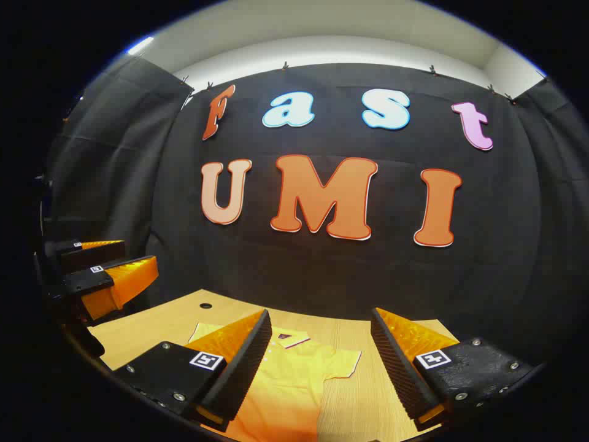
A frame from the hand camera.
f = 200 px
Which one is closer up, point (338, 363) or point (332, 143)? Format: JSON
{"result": "point (338, 363)"}

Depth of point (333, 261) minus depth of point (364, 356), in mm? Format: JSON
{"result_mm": 263}

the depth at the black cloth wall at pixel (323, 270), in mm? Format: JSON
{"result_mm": 669}

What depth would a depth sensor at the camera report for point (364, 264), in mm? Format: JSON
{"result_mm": 625}

